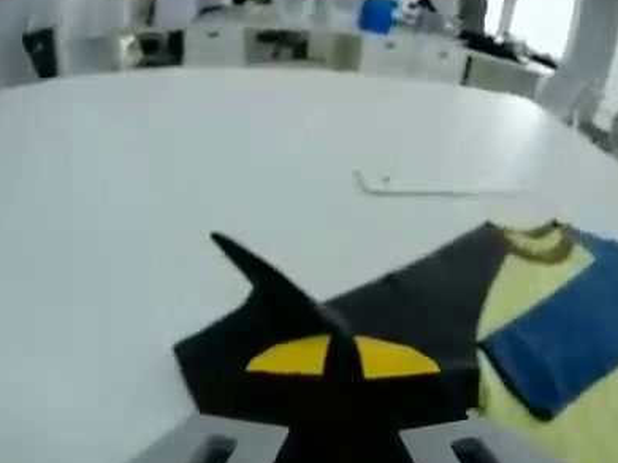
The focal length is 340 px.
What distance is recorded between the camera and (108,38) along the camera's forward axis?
6.300ft

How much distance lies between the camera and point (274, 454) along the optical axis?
0.059 metres

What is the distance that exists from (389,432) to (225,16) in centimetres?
277.6

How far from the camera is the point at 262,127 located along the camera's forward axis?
51.7 centimetres

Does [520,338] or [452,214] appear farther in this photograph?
[452,214]

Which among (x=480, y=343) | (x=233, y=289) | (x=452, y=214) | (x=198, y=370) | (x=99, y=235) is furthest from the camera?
(x=452, y=214)

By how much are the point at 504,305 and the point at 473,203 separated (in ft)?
0.554

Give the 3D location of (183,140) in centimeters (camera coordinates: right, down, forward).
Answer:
(-19.2, -13.2, 47.1)

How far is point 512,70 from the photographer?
7.861 ft

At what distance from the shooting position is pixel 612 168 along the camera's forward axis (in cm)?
54.9

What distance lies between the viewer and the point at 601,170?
0.530 m

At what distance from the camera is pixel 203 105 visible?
1.944ft

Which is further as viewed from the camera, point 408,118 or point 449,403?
point 408,118

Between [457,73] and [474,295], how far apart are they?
2377mm

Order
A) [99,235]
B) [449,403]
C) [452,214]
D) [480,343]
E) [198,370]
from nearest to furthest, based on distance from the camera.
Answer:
[449,403] < [198,370] < [480,343] < [99,235] < [452,214]

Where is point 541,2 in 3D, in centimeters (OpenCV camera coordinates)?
(365.7, -360.6, 349.5)

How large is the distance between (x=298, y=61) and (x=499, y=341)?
454.4 centimetres

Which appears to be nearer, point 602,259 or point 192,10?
point 602,259

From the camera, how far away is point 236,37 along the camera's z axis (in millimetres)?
1834

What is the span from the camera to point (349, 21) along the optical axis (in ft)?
6.439

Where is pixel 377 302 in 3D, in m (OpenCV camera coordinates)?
(0.054, 0.057, 0.262)

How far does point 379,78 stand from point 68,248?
0.837 m

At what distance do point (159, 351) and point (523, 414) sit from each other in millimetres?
257
